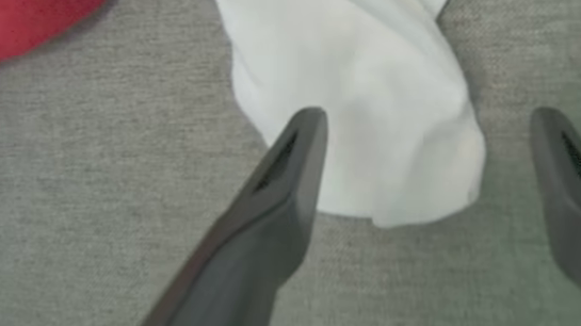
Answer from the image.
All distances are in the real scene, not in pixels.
Pixel column 186, row 283 and pixel column 337, row 273 sit about 2.8 inches from each other.
From where the picture was taken, pixel column 337, row 273 is about 5.5 inches away.
The Euclidean distance from pixel column 198, row 305 to pixel column 310, row 69 measures 2.5 inches.
Pixel column 501, row 141 is at a depth of 4.5 inches.
From the viewpoint of this photo, pixel column 186, row 283 is 2.9 inches away.
The range from the camera to pixel column 198, row 305 is 2.8 inches.
